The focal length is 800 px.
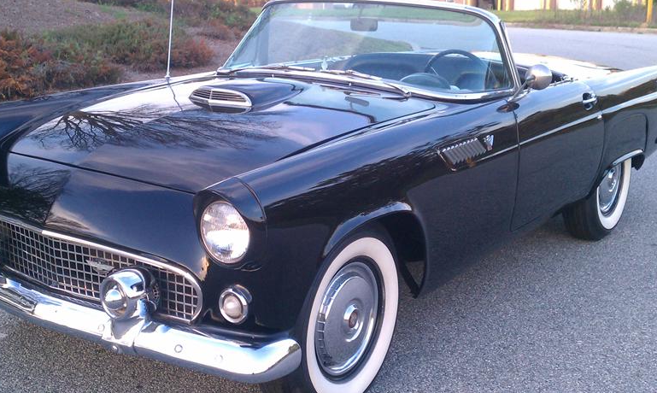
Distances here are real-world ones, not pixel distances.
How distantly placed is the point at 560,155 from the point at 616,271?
863 millimetres

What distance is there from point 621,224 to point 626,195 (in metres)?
0.20

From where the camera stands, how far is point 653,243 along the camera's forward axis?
16.5 feet

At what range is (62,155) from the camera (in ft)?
9.74

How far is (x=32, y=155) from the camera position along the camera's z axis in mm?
3039

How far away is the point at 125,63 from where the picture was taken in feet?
34.7

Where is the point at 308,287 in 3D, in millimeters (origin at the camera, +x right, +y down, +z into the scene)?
(-65, 299, 2631)

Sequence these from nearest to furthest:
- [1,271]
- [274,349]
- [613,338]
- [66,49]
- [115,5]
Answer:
[274,349] → [1,271] → [613,338] → [66,49] → [115,5]

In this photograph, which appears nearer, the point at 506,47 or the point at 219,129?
the point at 219,129

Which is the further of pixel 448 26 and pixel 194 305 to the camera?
pixel 448 26

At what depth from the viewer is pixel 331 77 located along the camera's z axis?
3.92m

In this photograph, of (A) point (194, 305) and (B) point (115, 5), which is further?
(B) point (115, 5)

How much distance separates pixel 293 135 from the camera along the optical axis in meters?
3.03

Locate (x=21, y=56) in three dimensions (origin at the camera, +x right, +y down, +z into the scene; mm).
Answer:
(-3349, -1525, 8570)

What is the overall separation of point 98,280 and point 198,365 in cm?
54

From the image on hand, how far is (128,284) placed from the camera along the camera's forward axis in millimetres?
2527

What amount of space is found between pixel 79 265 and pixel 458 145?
1590 mm

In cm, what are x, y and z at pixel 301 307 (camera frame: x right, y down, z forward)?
(-9, 36, 261)

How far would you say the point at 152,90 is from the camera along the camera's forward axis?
391 centimetres

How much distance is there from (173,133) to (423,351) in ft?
4.69

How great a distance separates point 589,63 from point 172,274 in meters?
3.96

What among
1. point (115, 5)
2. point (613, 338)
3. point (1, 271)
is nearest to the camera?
point (1, 271)

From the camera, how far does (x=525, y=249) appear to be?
4.93m
